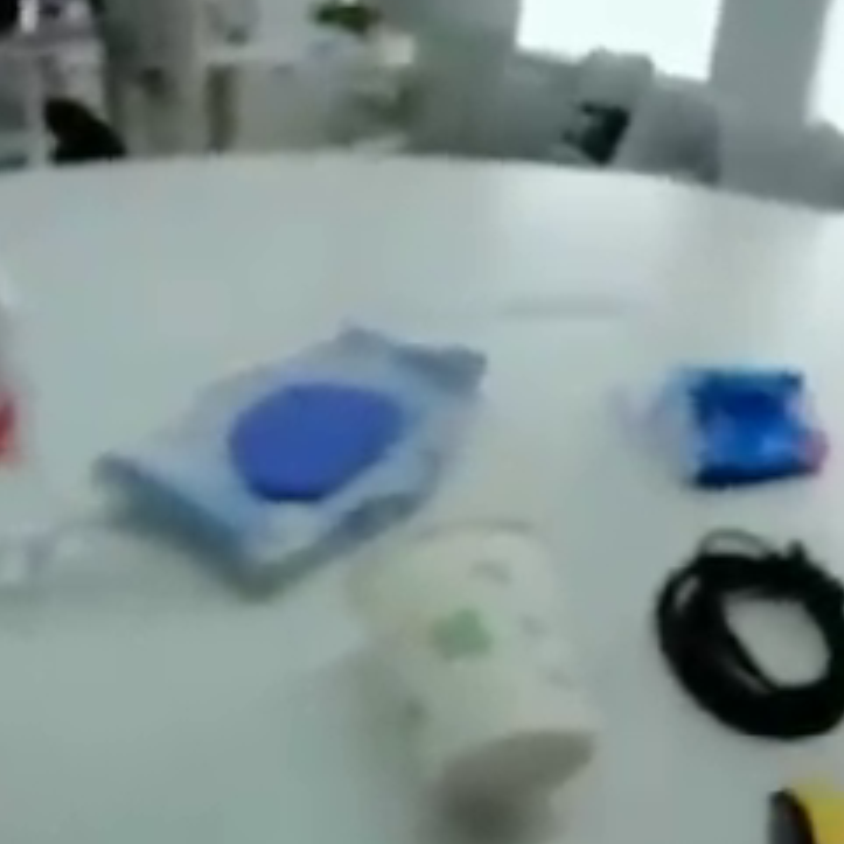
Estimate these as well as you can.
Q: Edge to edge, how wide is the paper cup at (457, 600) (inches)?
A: 2.3 inches
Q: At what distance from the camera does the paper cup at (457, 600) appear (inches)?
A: 9.1 inches
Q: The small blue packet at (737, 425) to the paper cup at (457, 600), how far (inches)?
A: 11.4 inches
